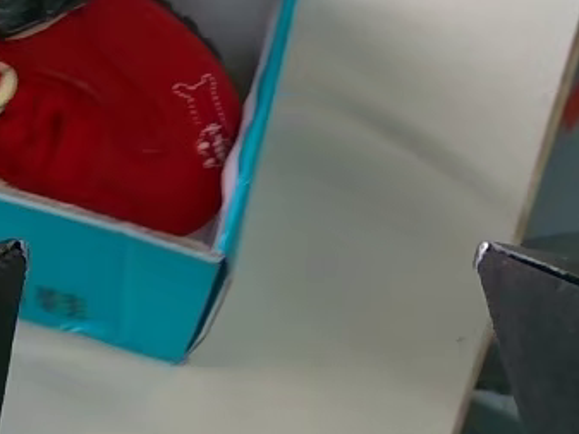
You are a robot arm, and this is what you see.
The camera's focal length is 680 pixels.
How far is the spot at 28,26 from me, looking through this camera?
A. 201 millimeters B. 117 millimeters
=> A. 201 millimeters
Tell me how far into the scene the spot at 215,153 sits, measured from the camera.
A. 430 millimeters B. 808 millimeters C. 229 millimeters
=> C. 229 millimeters
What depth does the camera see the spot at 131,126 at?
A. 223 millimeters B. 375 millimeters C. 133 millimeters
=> A. 223 millimeters
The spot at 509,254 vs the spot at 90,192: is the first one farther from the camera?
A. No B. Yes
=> A. No
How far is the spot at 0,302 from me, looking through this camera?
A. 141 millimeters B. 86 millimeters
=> B. 86 millimeters
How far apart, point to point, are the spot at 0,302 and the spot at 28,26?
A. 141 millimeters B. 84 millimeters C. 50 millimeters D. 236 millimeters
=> A. 141 millimeters
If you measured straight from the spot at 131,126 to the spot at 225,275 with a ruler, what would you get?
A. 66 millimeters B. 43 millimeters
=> A. 66 millimeters
